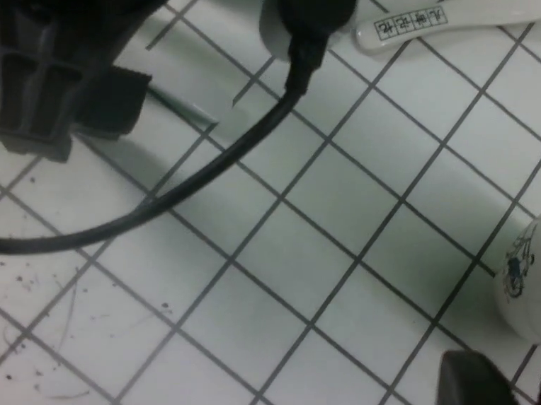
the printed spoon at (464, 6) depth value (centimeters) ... 35
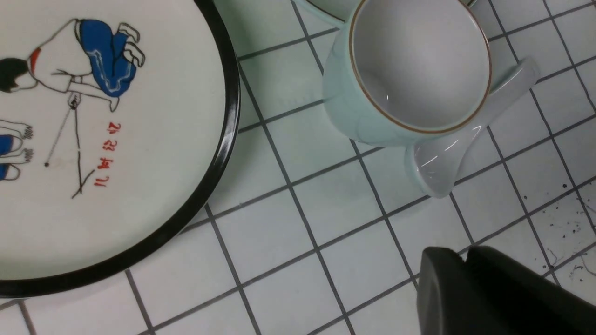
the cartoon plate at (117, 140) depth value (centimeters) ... 21
